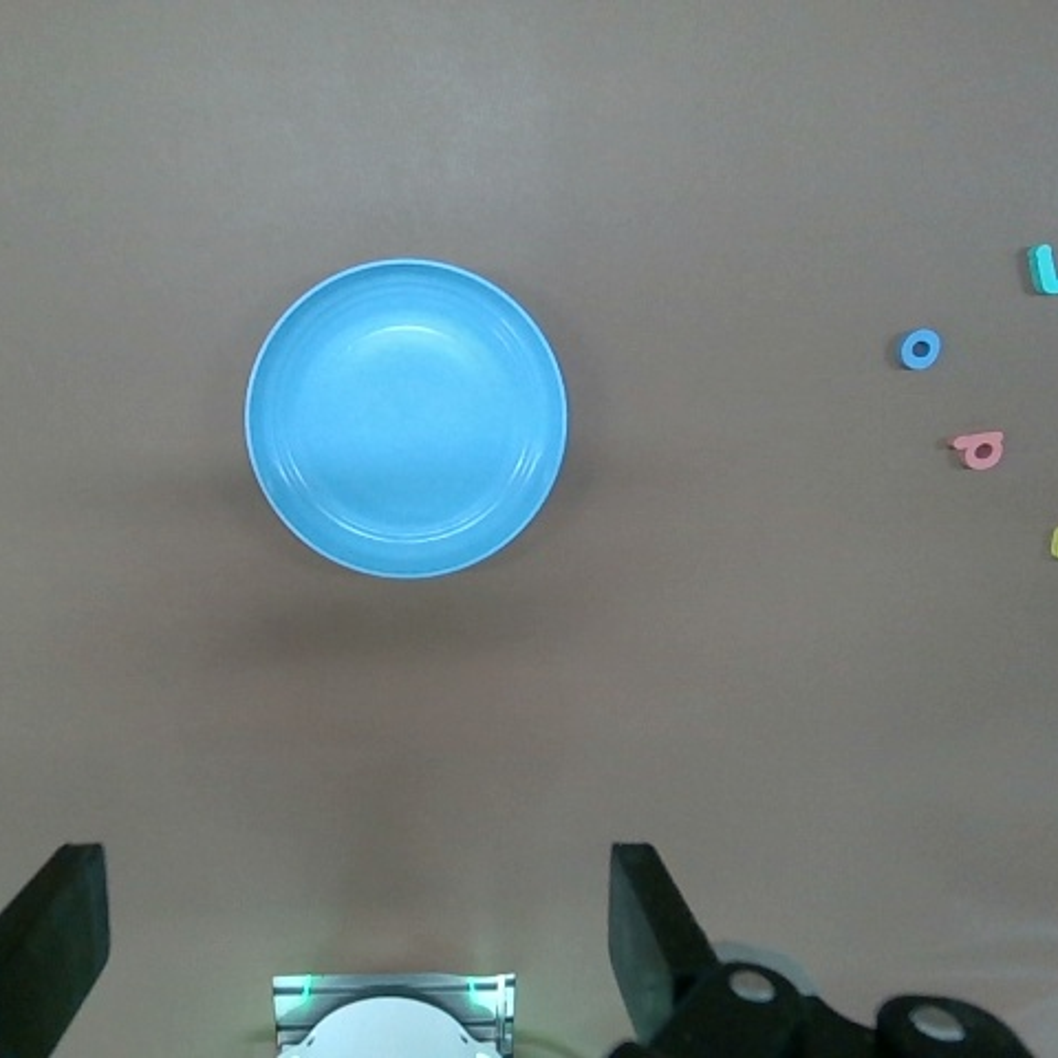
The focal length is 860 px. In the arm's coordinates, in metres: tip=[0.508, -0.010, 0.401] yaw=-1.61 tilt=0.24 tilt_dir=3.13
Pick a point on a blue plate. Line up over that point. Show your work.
Blue plate: at (408, 417)
Where the gripper would land: (393, 434)
Gap right in the image: about 0.010 m
Gap up in the image: about 0.010 m
Image right, in the arm's axes = (cos(yaw), sin(yaw)) = (cos(-1.61), sin(-1.61)) = (-0.039, -0.999)
Image up, in the arm's axes = (-sin(yaw), cos(yaw)) = (0.999, -0.039)
Move = gap right * image right + gap up * image up = 0.010 * (-0.039, -0.999) + 0.010 * (0.999, -0.039) = (0.010, -0.010) m
New position = tip + move = (0.508, -0.010) + (0.010, -0.010) = (0.518, -0.020) m
Length of the move = sqrt(0.010^2 + (-0.010)^2) = 0.014 m
Lined up before moving (within 0.02 m)? 0.014 < 0.02, so yes
